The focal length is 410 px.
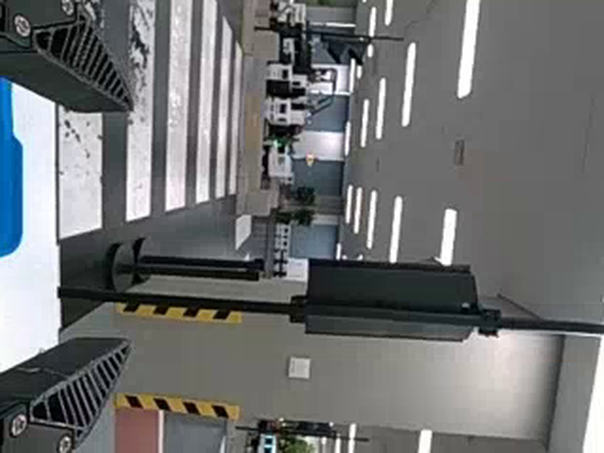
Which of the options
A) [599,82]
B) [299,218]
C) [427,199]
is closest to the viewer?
[599,82]

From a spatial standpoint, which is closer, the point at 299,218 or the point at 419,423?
the point at 419,423

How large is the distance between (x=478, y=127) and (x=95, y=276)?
11.634ft

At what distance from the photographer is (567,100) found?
2.63m

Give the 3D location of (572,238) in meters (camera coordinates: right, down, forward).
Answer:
(1.592, 0.072, 2.482)

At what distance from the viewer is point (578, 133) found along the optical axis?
2.50 metres

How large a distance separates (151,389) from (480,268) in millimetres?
2869

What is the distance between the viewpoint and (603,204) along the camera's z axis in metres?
2.26

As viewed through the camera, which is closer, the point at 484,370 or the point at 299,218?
the point at 484,370

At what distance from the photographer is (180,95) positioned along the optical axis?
348.7 centimetres

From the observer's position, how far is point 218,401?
8.283 ft

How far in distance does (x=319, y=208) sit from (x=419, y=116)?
5.41 metres

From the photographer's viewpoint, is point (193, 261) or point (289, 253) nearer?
point (193, 261)

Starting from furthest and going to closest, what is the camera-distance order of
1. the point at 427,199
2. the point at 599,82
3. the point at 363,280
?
the point at 427,199, the point at 599,82, the point at 363,280

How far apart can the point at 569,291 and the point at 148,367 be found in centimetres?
258.9

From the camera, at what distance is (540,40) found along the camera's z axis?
2.97m

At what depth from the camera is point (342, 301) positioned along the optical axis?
5.662 feet

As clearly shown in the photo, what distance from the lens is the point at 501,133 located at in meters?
3.50

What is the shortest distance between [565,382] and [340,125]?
9147 millimetres

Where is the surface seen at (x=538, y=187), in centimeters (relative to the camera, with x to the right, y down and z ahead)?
(161.8, -26.6, 287.5)

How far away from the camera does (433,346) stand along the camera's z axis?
2.53m

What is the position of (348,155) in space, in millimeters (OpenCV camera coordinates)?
(1157, -1807, 10488)

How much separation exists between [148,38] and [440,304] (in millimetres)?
2483
